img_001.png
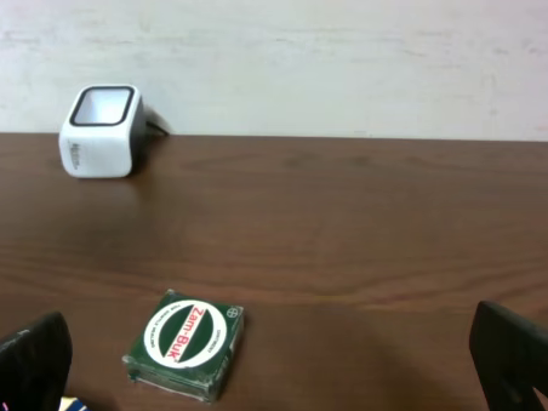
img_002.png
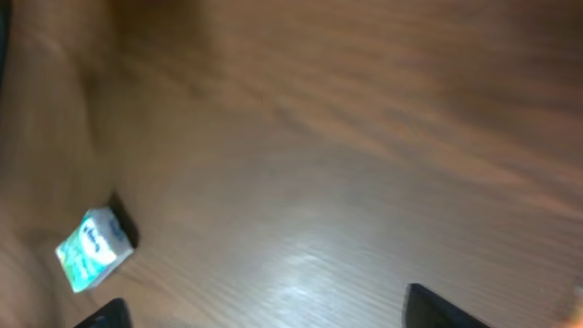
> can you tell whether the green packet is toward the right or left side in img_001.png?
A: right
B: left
B: left
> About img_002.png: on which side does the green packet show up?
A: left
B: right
A: left
